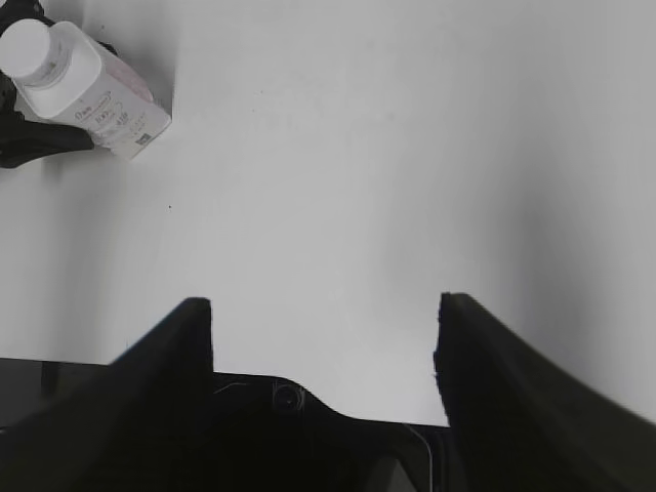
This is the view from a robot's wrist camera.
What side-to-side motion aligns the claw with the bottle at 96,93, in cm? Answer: left by 14.6 cm
